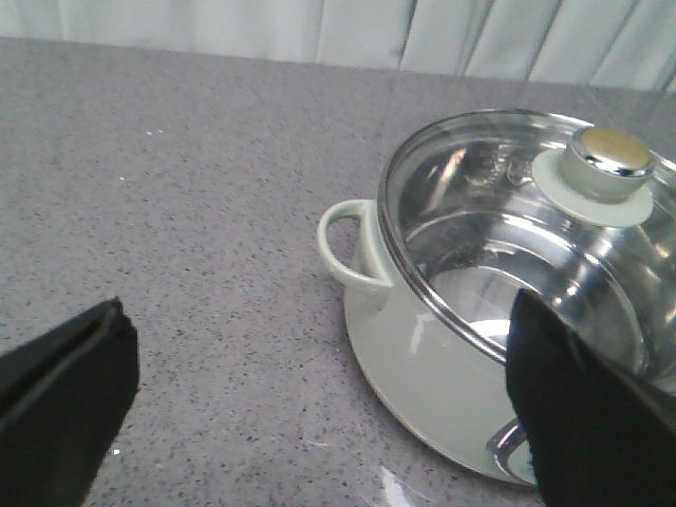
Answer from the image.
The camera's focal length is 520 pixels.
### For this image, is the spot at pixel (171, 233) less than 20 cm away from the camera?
no

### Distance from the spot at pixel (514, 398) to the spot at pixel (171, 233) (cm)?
40.1 cm

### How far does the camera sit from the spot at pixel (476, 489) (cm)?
33.9 cm

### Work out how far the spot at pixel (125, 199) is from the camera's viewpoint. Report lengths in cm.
47.9 cm

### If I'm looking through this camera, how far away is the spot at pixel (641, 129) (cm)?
69.7 cm

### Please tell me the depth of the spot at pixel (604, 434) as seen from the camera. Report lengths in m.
0.075 m

